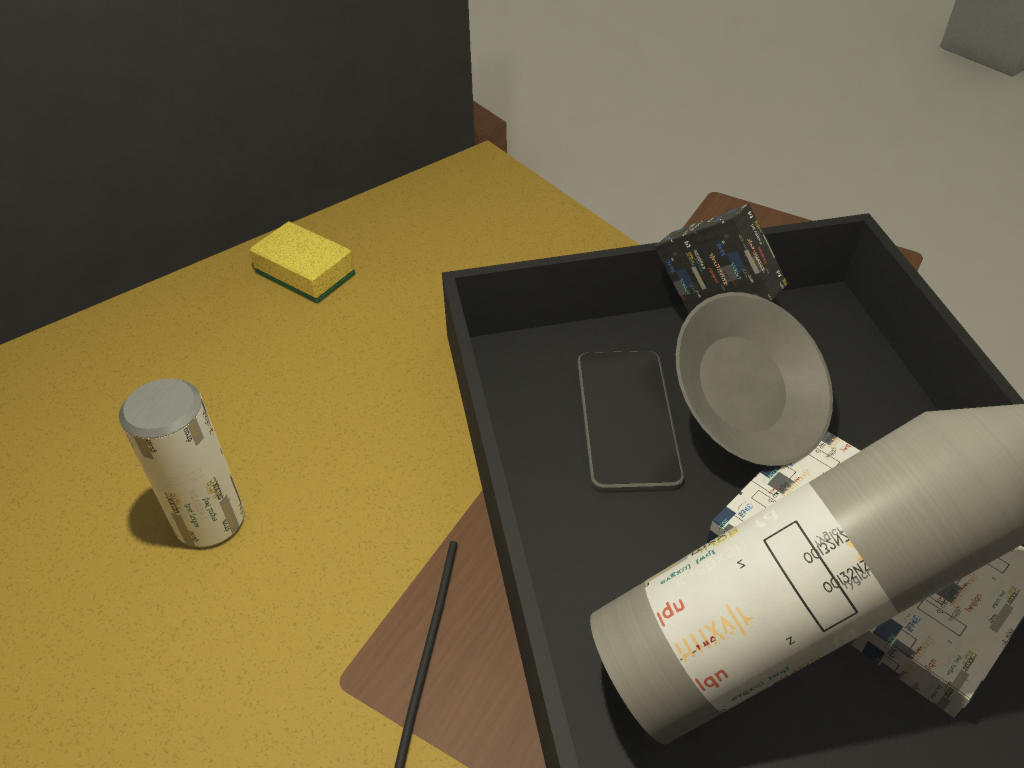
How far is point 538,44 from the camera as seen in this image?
306.6 centimetres

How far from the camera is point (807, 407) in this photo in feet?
2.339

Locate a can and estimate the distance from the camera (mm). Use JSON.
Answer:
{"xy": [183, 461], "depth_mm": 599}

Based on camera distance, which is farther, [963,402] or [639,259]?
[639,259]

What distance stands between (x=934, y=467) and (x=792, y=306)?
0.388 meters

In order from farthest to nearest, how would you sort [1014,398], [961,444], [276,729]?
[1014,398], [276,729], [961,444]

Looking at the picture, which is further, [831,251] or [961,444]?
[831,251]

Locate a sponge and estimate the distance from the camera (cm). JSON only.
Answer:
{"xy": [303, 261], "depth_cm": 85.8}

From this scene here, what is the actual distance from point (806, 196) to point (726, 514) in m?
1.981

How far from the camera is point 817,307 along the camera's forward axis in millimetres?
845

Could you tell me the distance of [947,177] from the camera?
2.478 metres

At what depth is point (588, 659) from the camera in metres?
0.601

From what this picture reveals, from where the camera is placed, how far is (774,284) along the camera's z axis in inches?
28.61

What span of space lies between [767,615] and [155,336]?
0.608 metres

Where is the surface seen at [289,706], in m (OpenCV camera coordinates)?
(-0.146, 0.211, 0.585)

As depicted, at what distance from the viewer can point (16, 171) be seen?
0.792m

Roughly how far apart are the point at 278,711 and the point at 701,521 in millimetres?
330

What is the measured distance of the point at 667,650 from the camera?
1.660ft

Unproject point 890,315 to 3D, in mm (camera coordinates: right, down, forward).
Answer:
(339, -61, 801)
